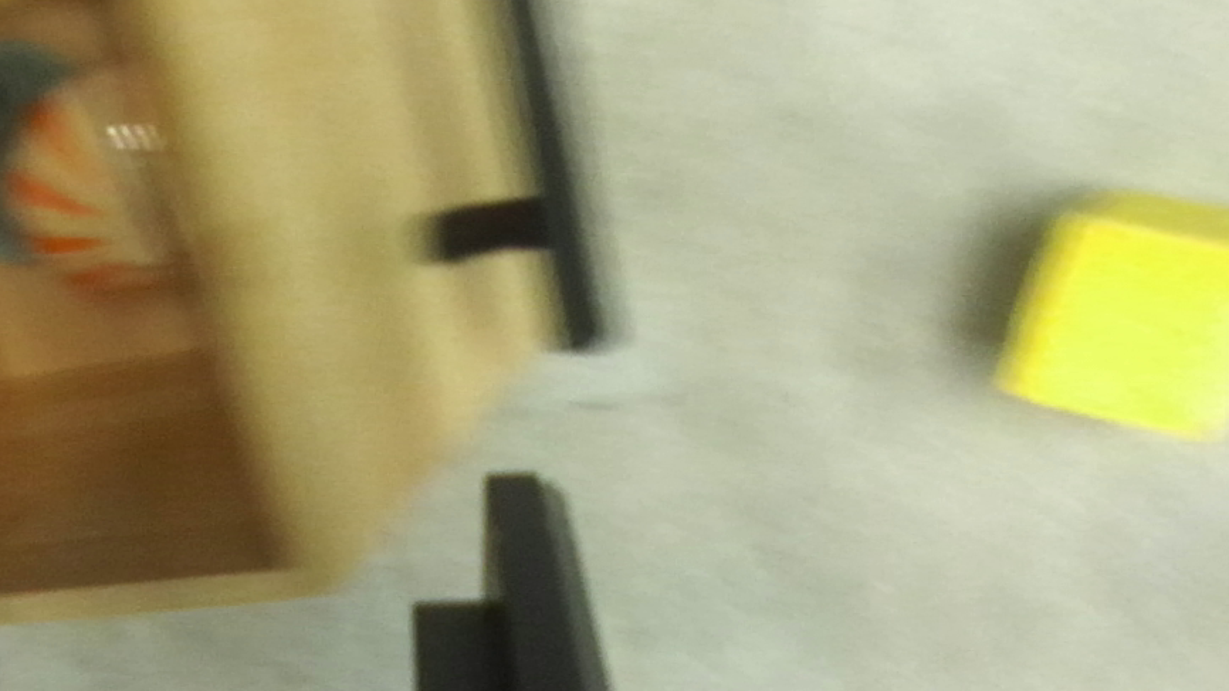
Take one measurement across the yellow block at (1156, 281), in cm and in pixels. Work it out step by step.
Real size ≈ 4.6 cm
Endpoints: (1124, 424), (1176, 199)
Apparent size = √((1176 − 1124)² + (424 − 199)²) = 231 px
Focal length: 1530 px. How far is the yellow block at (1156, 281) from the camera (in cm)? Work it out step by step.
Depth = focal length × real size ÷ apparent size = 1530 × 4.6 ÷ 231 = 30.5 cm
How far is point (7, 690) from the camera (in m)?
0.500
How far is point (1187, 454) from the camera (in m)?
0.337
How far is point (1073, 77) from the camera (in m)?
0.313
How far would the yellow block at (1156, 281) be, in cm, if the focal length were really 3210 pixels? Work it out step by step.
Depth = focal length × real size ÷ apparent size = 3210 × 4.6 ÷ 231 = 63.9 cm
